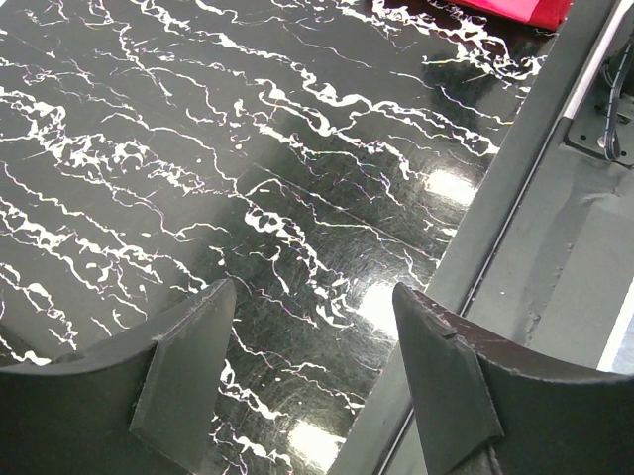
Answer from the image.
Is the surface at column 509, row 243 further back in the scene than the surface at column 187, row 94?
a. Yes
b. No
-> b
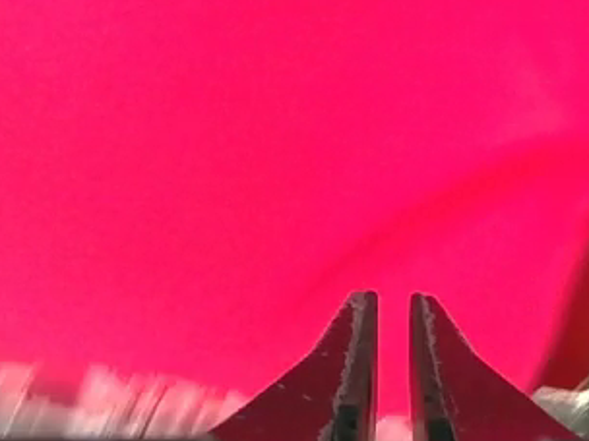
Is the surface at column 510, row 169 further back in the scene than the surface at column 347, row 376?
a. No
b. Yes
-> b
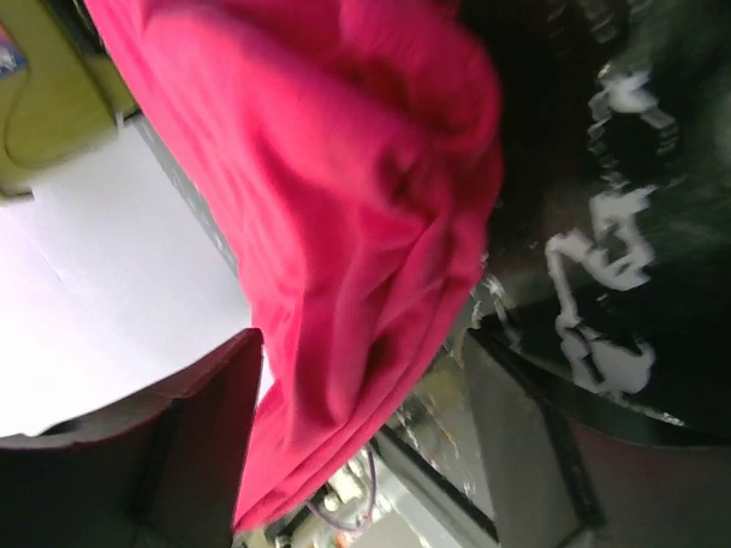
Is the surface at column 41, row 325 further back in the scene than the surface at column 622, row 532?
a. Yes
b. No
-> a
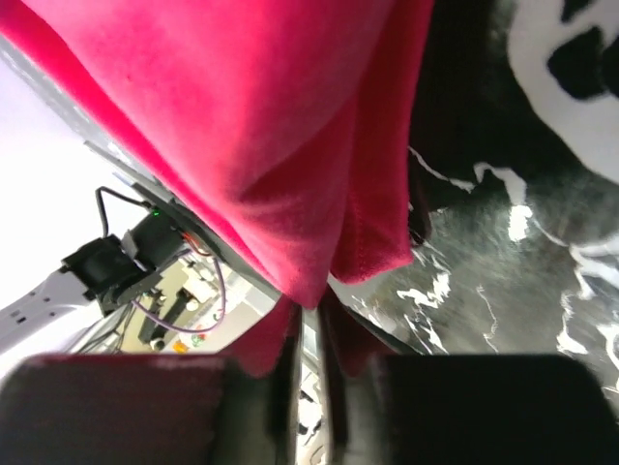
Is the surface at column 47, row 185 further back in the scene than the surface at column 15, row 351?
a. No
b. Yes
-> b
